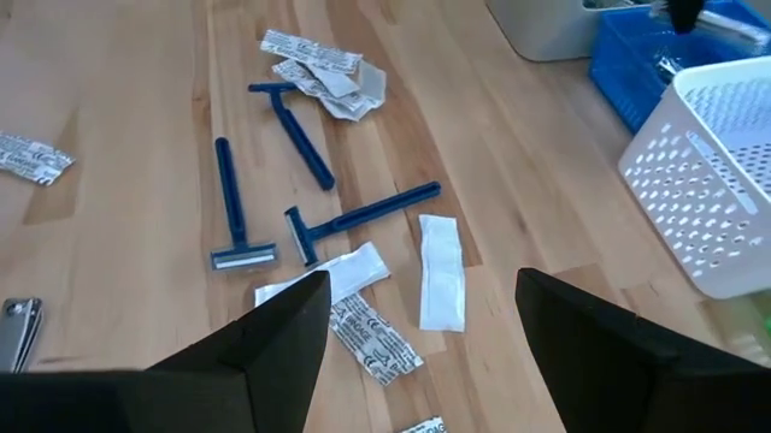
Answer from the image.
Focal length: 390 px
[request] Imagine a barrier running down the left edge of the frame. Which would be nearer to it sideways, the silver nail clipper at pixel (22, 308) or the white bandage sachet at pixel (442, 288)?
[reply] the silver nail clipper
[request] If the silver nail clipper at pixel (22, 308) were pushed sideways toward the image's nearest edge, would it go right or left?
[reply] left
